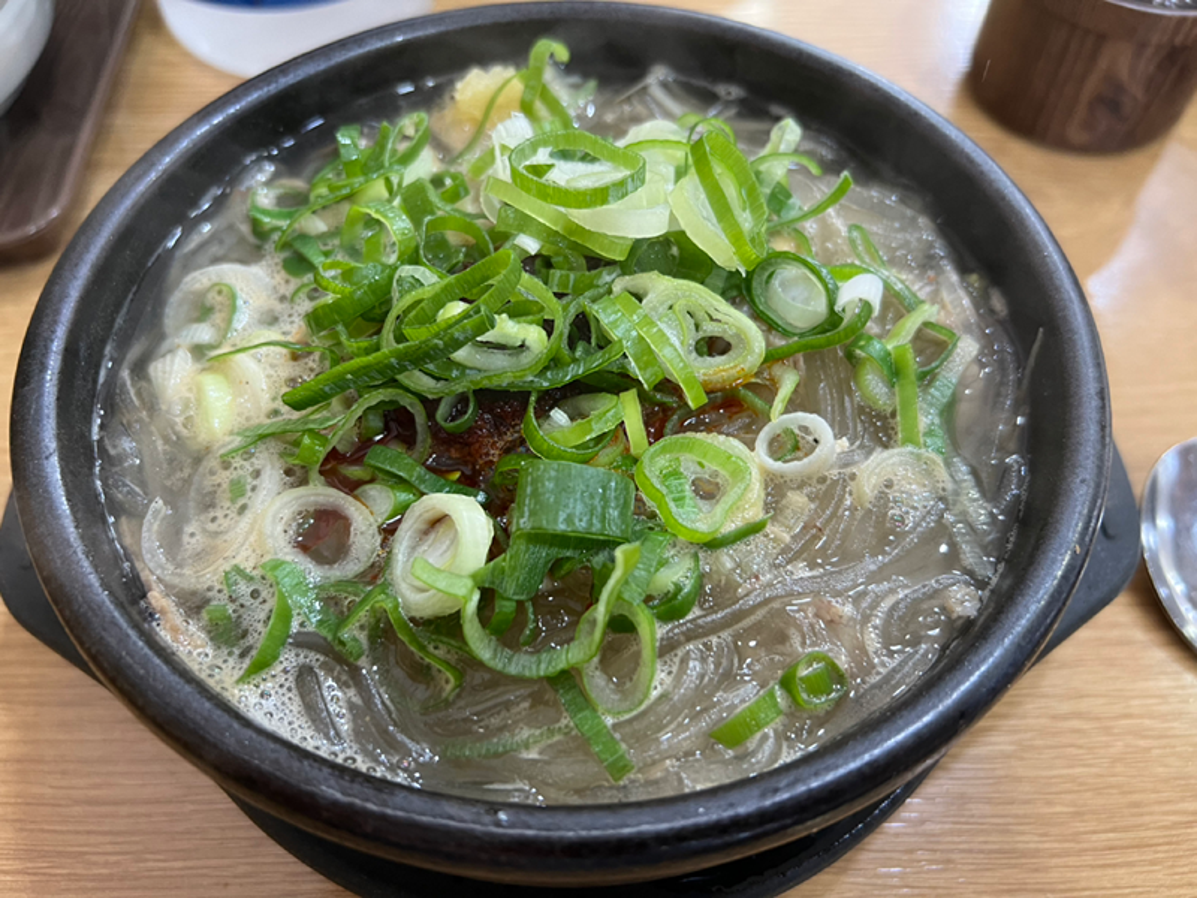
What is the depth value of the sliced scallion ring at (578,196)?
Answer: 0.192 m.
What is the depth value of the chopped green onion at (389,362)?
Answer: 0.181 m.
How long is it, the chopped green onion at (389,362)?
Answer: 0.036 m.
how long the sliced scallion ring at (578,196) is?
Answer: 0.024 m.
